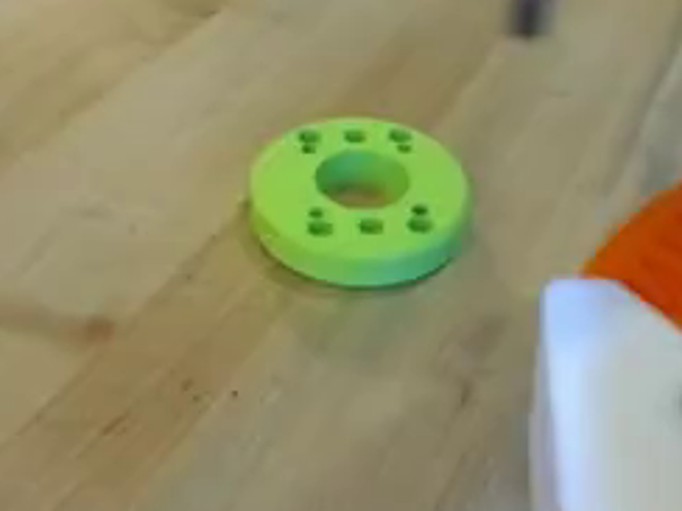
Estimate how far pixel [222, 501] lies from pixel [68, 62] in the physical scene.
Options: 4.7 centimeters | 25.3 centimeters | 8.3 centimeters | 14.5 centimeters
25.3 centimeters
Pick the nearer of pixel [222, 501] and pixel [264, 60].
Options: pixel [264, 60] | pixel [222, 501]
pixel [222, 501]
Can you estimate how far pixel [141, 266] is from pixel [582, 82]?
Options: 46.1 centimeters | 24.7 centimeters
24.7 centimeters
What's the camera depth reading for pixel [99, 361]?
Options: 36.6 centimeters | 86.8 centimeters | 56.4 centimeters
36.6 centimeters
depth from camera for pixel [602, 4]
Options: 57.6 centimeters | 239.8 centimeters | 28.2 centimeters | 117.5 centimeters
57.6 centimeters
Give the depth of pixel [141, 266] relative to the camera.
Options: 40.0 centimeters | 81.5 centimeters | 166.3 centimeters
40.0 centimeters
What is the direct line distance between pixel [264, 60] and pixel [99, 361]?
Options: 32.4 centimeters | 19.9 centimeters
19.9 centimeters
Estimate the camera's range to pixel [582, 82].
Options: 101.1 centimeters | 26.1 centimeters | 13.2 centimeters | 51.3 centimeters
51.3 centimeters
